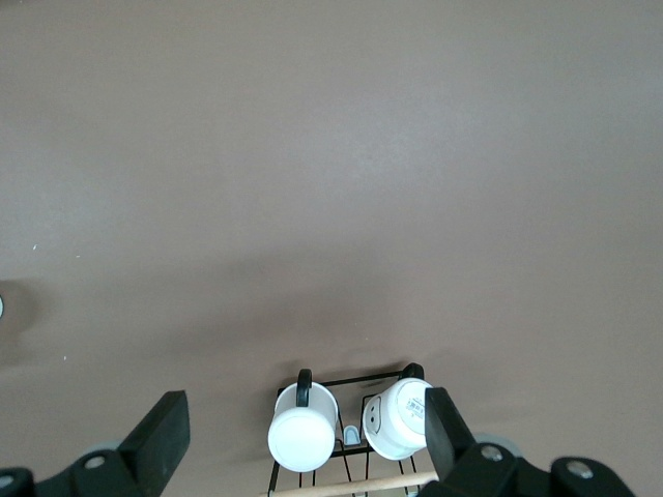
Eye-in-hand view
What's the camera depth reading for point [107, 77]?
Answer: 586 mm
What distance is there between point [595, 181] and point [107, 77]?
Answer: 752 mm
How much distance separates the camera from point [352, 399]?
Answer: 666 mm
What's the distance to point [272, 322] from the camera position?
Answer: 647 mm
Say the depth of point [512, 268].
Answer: 633 mm
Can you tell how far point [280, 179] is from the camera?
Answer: 610 mm
